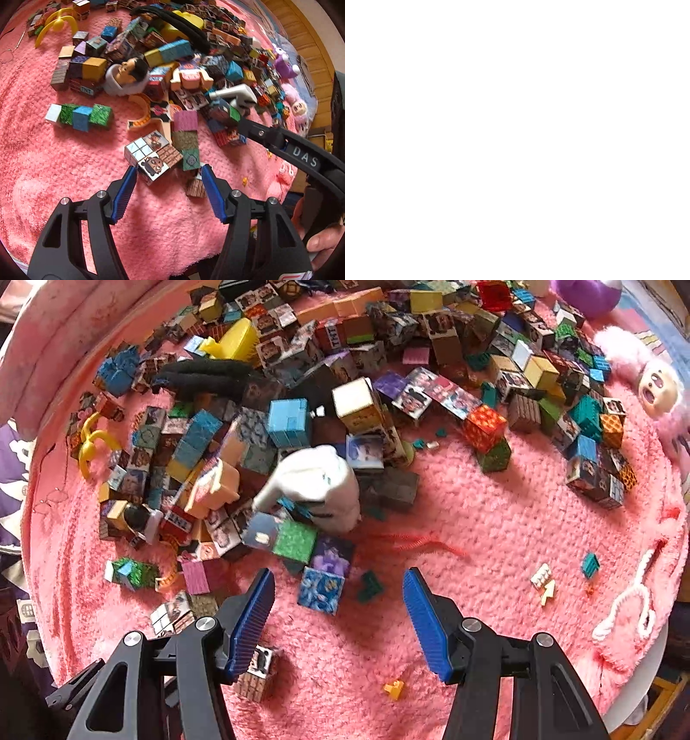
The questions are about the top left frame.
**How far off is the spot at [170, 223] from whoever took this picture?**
12.6 cm

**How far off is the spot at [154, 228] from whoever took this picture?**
11.9 cm

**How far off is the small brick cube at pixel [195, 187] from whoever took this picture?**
14.2 cm

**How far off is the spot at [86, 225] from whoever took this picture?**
10.2 cm

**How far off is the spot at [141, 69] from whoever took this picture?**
10.9 cm

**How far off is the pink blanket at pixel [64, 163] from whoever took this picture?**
11.2 cm

